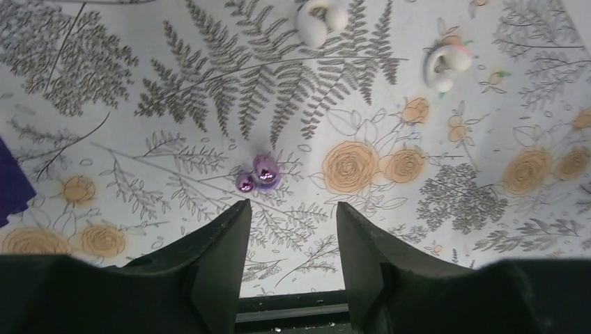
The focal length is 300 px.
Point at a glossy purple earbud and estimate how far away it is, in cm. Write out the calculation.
Pixel: (263, 163)
Edge pixels: (263, 154), (269, 184)
Apparent span = sqrt((269 - 263)**2 + (184 - 154)**2) = 31 px
Actual span ~ 2.0 cm
Depth = focal length * actual span / apparent span = 300 * 2.0 / 31 = 19.4 cm
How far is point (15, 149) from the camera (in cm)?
16.8
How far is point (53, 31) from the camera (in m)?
0.15
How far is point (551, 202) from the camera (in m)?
0.25
